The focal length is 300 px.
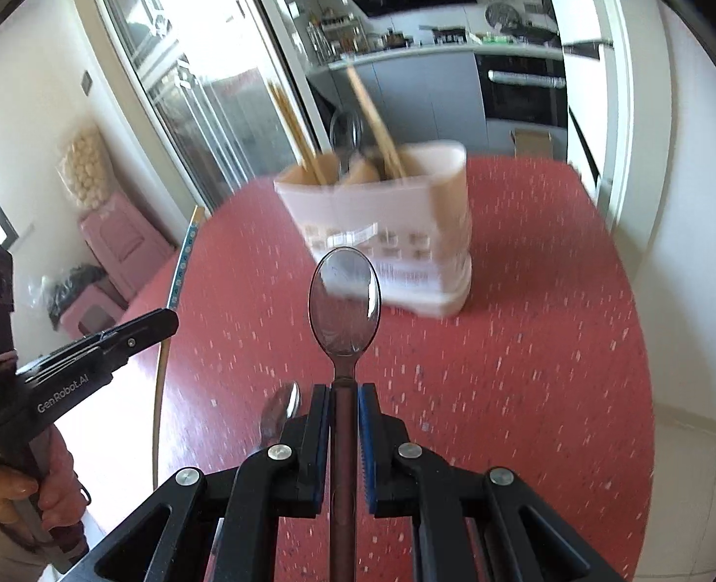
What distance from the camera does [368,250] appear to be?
0.256 metres

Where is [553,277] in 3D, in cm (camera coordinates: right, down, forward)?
(21.0, -1.9, 27.4)

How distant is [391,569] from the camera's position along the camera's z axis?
136mm

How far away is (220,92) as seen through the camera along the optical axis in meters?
0.656

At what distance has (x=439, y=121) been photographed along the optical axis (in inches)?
68.12

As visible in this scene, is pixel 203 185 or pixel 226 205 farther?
pixel 203 185

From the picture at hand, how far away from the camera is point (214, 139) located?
2.645 ft

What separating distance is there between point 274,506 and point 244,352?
0.913ft

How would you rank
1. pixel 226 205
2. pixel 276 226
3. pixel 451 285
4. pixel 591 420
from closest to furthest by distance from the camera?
pixel 591 420
pixel 451 285
pixel 276 226
pixel 226 205

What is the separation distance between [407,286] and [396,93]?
197.5cm

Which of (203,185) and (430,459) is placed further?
(203,185)

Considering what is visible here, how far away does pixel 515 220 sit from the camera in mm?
356

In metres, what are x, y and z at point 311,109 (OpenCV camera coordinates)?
(-0.103, -0.440, 0.626)

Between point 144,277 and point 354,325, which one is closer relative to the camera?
point 354,325

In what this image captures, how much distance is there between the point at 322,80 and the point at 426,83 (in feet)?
2.425

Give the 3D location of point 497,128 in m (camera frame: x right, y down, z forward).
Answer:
(0.883, -1.039, 1.555)

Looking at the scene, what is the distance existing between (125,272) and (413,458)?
162.8 centimetres

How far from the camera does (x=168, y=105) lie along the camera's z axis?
29.71 inches

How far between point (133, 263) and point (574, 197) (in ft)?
5.537

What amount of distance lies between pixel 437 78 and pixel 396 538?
81.64 inches

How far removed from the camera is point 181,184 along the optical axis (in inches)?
41.32

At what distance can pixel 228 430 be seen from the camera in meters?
0.246

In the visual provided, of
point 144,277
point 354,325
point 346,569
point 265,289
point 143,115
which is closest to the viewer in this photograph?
point 346,569
